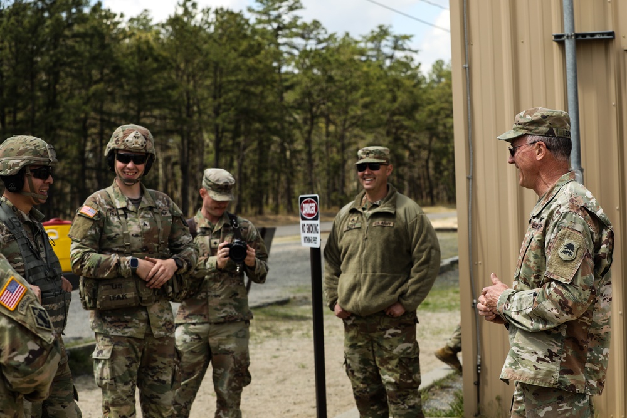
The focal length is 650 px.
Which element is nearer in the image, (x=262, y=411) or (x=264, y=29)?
(x=262, y=411)

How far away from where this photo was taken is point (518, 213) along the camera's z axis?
4.82 metres

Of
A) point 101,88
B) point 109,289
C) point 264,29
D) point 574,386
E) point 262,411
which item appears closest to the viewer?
point 574,386

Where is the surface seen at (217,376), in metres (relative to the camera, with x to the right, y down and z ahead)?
(-0.74, 1.30, 5.02)

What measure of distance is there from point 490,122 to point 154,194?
2558 mm

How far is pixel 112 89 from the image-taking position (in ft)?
109

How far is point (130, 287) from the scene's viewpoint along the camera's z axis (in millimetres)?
4141

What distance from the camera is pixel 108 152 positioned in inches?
172

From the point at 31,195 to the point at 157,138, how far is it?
1434 inches

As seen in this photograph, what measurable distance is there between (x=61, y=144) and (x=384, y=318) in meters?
28.0

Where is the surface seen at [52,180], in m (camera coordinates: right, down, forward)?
(-1.46, -0.16, 3.62)

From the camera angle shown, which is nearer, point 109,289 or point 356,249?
point 109,289

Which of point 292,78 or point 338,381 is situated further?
point 292,78

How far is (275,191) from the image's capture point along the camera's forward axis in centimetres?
5322

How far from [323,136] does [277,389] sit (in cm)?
4755

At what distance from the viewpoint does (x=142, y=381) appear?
4285 millimetres

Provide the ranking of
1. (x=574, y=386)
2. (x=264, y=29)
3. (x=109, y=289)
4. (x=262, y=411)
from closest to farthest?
(x=574, y=386)
(x=109, y=289)
(x=262, y=411)
(x=264, y=29)

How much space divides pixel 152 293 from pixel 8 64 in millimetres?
27503

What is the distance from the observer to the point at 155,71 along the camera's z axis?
1332 inches

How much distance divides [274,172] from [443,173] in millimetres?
25094

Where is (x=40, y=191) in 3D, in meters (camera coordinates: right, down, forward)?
(-1.49, -0.10, 3.53)

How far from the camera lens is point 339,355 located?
837 centimetres

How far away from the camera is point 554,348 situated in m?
2.87
